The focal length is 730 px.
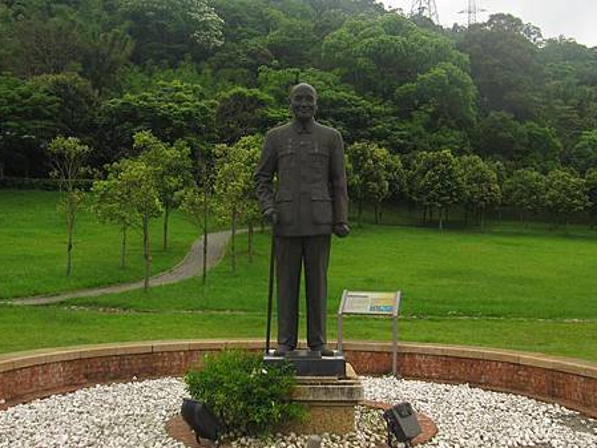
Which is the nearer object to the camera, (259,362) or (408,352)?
(259,362)

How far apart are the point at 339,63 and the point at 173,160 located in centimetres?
4613

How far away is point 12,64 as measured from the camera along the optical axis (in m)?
69.3

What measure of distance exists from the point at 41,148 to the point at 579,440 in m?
54.7

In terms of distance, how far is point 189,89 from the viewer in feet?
200

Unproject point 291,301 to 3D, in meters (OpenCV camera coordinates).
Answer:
(-0.08, 0.99, 9.35)

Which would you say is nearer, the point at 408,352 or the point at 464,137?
the point at 408,352

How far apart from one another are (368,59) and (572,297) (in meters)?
52.4

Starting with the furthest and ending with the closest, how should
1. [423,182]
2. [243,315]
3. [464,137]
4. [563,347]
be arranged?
[464,137], [423,182], [243,315], [563,347]

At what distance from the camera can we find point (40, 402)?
1024 centimetres

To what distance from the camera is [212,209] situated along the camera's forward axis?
32822 mm

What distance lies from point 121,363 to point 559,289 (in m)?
23.7

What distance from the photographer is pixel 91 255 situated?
35477mm

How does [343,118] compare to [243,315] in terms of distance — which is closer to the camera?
[243,315]

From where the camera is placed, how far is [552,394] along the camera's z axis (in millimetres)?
11102

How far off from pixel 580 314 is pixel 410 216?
38342 millimetres

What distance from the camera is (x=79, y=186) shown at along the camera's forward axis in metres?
54.8

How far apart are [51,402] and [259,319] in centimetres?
1144

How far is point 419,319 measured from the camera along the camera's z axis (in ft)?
74.0

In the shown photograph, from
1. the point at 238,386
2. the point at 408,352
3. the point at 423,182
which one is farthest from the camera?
the point at 423,182

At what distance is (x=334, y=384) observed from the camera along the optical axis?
347 inches

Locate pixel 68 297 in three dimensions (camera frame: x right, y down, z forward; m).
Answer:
(-8.40, 2.67, 26.82)

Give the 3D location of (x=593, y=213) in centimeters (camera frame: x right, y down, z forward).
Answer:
(2573, -93, 6356)
